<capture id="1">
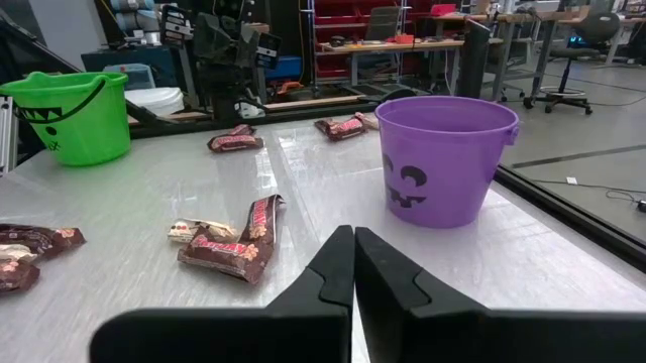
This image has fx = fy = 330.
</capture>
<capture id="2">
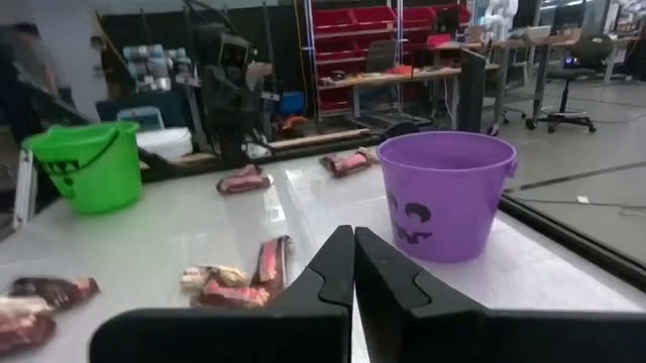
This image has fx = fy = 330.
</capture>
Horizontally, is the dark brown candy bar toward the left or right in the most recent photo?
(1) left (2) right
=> 1
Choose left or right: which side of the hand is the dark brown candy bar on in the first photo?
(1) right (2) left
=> 2
